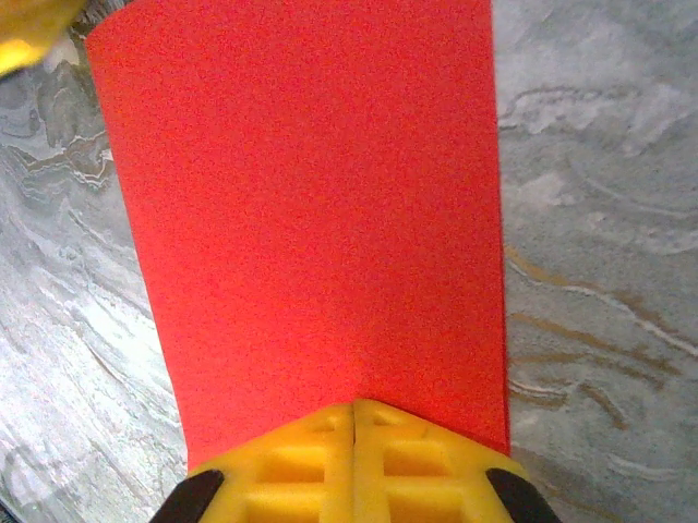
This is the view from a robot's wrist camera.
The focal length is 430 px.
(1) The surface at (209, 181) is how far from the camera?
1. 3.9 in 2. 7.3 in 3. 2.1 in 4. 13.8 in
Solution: 1. 3.9 in
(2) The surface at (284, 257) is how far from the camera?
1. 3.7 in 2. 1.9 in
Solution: 1. 3.7 in
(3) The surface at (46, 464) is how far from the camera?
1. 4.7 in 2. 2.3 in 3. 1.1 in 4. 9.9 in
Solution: 4. 9.9 in
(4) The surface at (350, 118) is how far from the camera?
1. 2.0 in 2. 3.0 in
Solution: 2. 3.0 in
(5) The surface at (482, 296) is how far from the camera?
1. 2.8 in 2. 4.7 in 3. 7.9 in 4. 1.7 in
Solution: 1. 2.8 in
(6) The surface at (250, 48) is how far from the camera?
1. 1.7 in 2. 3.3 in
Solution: 2. 3.3 in
